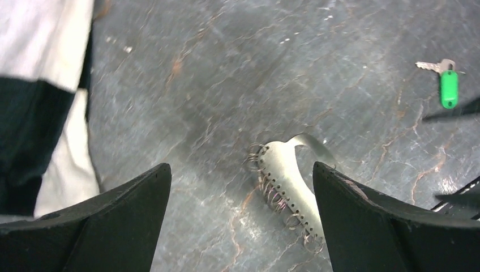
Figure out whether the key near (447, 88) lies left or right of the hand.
right

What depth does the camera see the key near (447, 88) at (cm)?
31.2 centimetres

